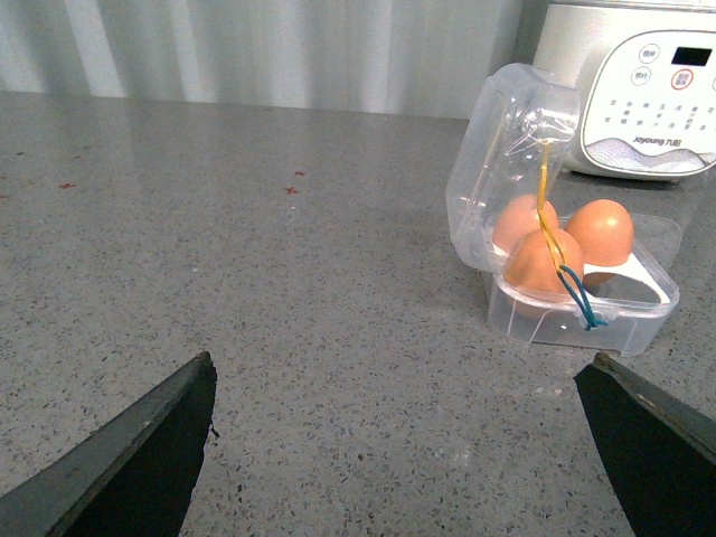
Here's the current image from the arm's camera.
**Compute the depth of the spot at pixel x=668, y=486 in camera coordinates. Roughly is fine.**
77 millimetres.

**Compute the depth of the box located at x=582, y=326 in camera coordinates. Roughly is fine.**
236 millimetres.

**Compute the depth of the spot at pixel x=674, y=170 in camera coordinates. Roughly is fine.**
468 millimetres.

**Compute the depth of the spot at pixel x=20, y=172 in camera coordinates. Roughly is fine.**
440 millimetres.

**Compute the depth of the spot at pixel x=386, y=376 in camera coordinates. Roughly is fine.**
232 millimetres.

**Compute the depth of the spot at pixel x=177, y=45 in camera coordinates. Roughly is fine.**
694 millimetres.

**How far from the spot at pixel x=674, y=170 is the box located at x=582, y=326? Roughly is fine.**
345 millimetres.

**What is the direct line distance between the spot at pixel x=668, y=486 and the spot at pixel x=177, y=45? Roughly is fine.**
807 millimetres.

